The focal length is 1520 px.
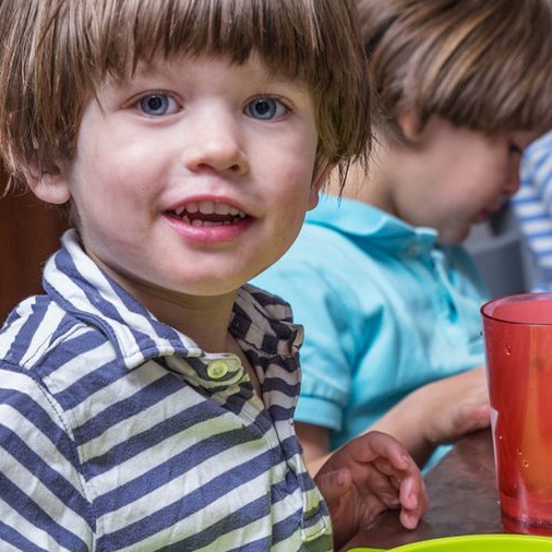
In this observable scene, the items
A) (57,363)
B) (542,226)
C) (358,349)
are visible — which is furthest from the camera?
(542,226)

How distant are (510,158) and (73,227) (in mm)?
631

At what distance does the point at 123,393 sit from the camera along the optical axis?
0.89m

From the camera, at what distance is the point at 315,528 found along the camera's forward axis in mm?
979

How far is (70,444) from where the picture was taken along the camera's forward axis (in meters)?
0.85

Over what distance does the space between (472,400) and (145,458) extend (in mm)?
370

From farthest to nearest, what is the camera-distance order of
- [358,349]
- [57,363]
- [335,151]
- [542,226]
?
[542,226] > [358,349] > [335,151] > [57,363]

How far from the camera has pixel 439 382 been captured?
1253 millimetres

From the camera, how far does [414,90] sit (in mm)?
1458

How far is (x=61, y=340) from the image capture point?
2.88 feet

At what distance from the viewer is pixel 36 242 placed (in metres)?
3.09

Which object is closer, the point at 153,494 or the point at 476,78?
the point at 153,494

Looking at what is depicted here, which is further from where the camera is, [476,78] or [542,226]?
[542,226]

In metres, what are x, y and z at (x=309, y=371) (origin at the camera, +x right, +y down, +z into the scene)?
(0.03, 0.08, 1.33)

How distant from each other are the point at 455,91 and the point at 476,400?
0.38 meters

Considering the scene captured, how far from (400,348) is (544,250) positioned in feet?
2.60

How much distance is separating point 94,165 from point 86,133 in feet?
0.07

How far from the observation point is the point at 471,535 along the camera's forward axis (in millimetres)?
891

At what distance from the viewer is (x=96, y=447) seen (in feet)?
2.85

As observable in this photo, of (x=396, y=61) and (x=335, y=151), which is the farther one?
(x=396, y=61)

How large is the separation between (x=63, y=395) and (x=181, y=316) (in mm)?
182

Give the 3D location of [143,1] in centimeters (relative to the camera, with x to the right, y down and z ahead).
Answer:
(-8, -16, 89)

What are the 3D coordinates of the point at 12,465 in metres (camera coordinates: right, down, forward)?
(-0.14, 0.10, 0.81)
